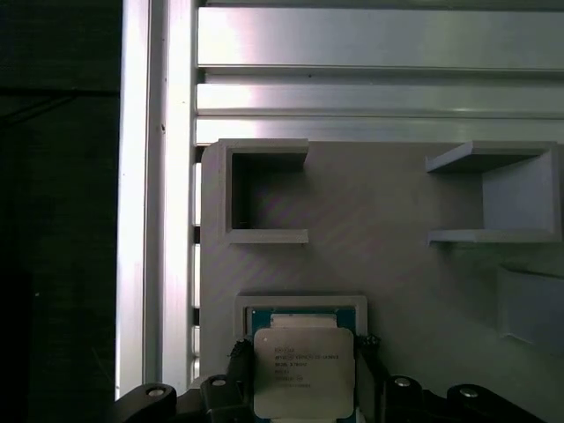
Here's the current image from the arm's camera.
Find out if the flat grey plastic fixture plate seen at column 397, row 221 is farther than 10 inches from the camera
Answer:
No.
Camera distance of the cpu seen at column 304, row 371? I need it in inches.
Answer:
5.8 inches.
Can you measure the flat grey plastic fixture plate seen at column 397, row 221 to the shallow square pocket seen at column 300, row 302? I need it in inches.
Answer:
2.4 inches.
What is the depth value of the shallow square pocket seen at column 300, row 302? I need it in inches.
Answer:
6.1 inches.
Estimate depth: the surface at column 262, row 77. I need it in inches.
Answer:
7.0 inches.
